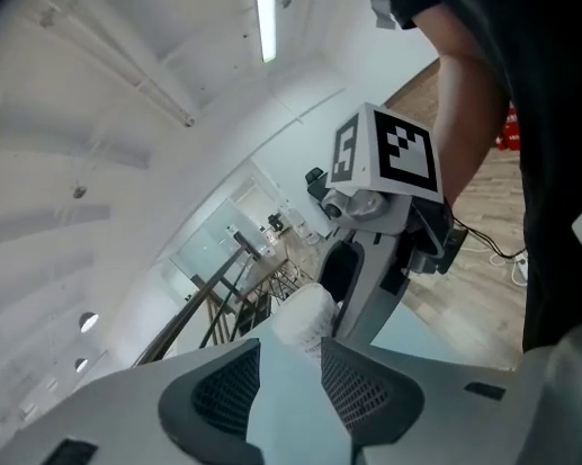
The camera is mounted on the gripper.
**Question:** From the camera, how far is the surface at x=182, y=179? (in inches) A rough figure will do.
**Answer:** 110 in

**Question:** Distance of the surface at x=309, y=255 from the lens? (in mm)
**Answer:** 3380 mm

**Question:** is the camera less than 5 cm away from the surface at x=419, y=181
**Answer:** No

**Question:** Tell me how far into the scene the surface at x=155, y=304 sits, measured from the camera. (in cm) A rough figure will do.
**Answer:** 322 cm

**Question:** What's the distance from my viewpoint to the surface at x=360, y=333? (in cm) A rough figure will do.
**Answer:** 11 cm

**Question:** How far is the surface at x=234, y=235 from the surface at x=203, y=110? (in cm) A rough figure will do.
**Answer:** 243 cm

